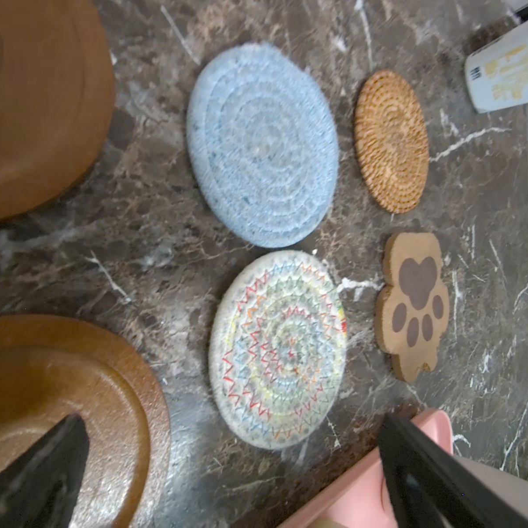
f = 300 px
Question: Suppose the image were accidentally flipped left-to-right. On which side of centre would the paw-shaped coaster at [412, 305] then be, right or left?
(1) right (2) left
Answer: (2)

Question: If the rattan coaster at [391, 136] were shoved to the right across the picture, would it head toward the middle or the edge?
(1) the middle (2) the edge
Answer: (2)

